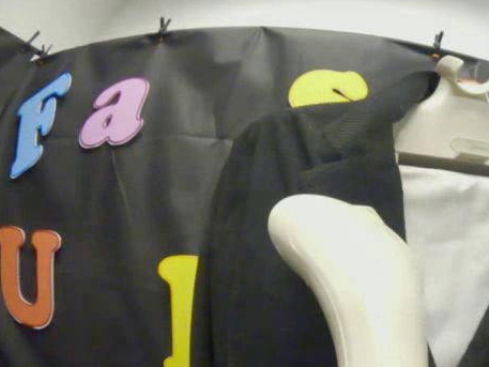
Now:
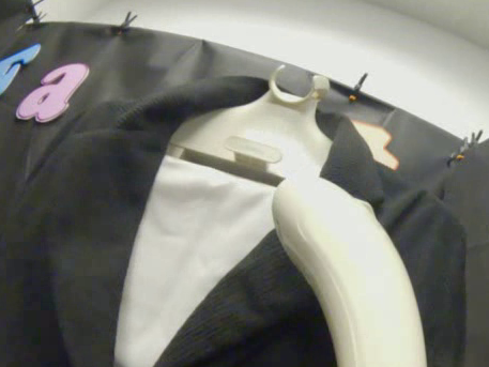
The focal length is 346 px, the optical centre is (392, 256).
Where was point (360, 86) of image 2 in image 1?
[438, 43]
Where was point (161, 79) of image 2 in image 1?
[238, 73]
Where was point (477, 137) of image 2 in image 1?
out of view
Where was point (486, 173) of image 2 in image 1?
out of view
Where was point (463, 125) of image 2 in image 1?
out of view
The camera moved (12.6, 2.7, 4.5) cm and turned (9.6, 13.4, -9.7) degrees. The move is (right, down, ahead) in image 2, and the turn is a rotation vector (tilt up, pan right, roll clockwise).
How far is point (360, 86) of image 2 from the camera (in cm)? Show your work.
Same point in image 1: (438, 43)
Lens distortion: too large to triangulate
Depth by eye ~ 85.5 cm
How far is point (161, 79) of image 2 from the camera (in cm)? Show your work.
Same point in image 1: (238, 73)
Lens distortion: too large to triangulate
Depth by eye ~ 59.5 cm
